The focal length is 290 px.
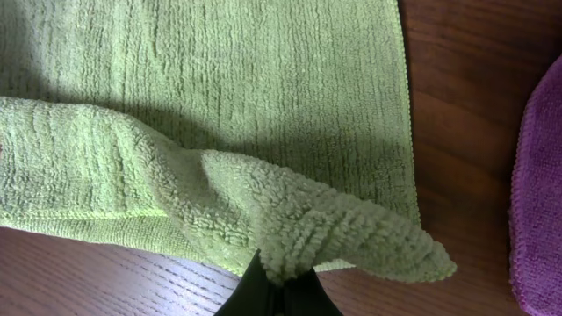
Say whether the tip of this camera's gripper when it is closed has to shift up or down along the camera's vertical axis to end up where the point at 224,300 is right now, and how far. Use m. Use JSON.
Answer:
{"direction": "down", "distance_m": 0.044}

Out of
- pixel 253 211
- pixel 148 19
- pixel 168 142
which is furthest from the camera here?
pixel 148 19

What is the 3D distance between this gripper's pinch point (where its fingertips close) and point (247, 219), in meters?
0.019

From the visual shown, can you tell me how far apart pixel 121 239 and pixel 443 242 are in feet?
0.536

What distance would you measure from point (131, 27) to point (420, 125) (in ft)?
0.578

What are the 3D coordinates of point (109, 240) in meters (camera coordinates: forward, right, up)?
(0.147, -0.088, -0.043)

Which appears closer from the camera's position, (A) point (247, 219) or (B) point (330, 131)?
(A) point (247, 219)

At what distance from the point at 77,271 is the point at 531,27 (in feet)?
0.940

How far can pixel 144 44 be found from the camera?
16.7 centimetres

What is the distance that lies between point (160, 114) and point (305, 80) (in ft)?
0.274

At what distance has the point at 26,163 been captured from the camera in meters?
0.155

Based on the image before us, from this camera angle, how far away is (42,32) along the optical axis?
18.0 centimetres

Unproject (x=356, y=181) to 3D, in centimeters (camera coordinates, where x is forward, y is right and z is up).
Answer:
(14.3, 3.9, -1.2)

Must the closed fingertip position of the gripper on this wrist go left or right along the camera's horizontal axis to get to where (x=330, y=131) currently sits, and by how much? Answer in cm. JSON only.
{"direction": "right", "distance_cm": 2.7}

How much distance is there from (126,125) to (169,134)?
0.023m

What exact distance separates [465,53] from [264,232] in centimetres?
14.5

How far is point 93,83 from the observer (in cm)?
16.9

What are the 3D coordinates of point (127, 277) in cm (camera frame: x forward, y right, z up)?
(16.3, -8.7, -7.0)

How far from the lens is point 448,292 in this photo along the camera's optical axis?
0.141m

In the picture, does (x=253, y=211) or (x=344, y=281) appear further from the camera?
(x=344, y=281)

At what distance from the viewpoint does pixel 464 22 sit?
0.498ft

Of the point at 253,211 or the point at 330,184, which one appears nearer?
the point at 253,211

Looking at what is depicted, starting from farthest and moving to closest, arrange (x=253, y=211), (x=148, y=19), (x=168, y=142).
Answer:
(x=148, y=19) > (x=168, y=142) > (x=253, y=211)

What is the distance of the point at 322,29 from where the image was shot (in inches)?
6.17

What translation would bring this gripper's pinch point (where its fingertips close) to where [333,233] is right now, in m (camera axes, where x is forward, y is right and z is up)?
(-0.016, 0.015, 0.014)

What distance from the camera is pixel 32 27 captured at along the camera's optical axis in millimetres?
181

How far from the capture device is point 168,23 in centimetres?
16.8
